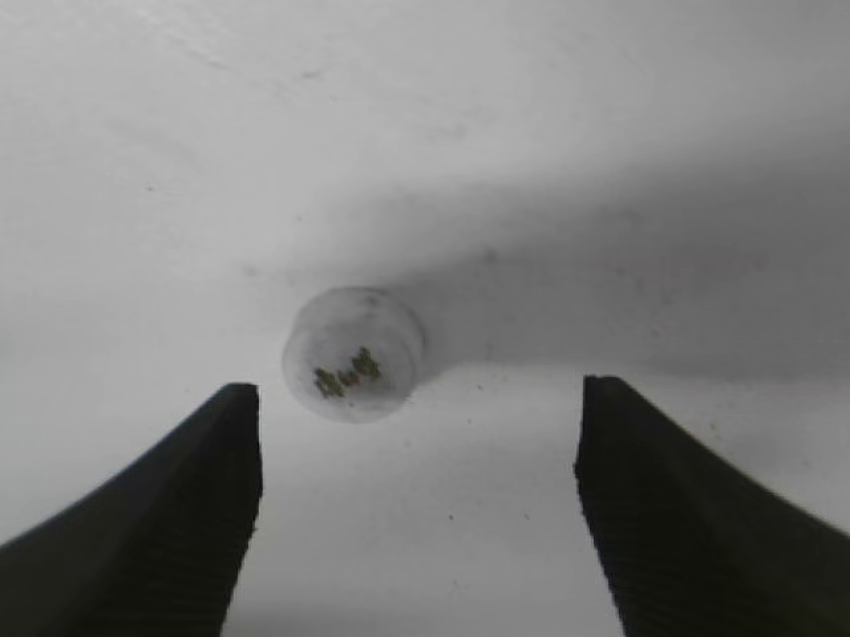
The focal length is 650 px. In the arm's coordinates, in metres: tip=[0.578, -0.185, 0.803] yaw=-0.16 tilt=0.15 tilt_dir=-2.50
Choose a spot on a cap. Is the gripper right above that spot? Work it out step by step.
Cap: pixel (355, 354)
Where the gripper would land: (434, 333)
Gap right in the image ~ -0.018 m
Gap up in the image ~ -0.006 m
Image right, in the arm's axes = (cos(yaw), sin(yaw)) = (cos(-0.16), sin(-0.16)) = (0.987, -0.159)
Image up, in the arm's axes = (-sin(yaw), cos(yaw)) = (0.159, 0.987)
Move = gap right * image right + gap up * image up = -0.018 * (0.987, -0.159) + (-0.006) * (0.159, 0.987) = (-0.019, -0.003) m
Target = tip + move = (0.578, -0.185) + (-0.019, -0.003) = (0.559, -0.188) m
Distance to move = sqrt((-0.019)**2 + (-0.003)**2) = 0.019 m
Lined up (within 0.02 m)? 0.019 < 0.02, so yes
